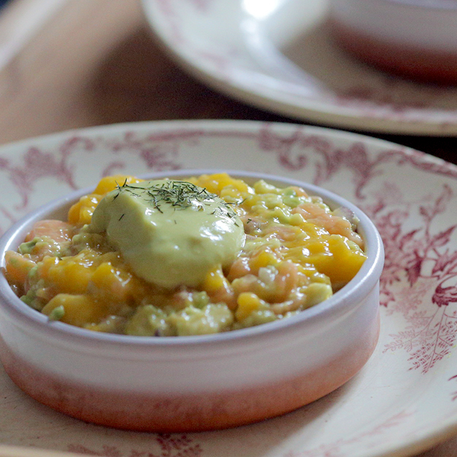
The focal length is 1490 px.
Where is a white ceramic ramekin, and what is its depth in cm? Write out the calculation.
Location: (189, 361)
Opposite edges: (2, 358), (378, 334)
Size in the image = √((378 - 2)² + (358 - 334)²) = 377 px
Real size ≈ 11.8 cm
Distance = focal length × real size / size in the image = 1490 × 11.8 / 377 = 46.6 cm
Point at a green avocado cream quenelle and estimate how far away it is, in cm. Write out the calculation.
Location: (169, 231)
Opposite edges: (94, 213), (241, 247)
Size in the image = √((241 - 94)² + (247 - 213)²) = 151 px
Real size ≈ 4.9 cm
Distance = focal length × real size / size in the image = 1490 × 4.9 / 151 = 48.4 cm
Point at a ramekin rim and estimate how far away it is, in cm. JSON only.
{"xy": [188, 341], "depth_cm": 45.0}
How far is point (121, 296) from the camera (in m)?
0.47
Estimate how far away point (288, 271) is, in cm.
47.3
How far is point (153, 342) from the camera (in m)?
0.45
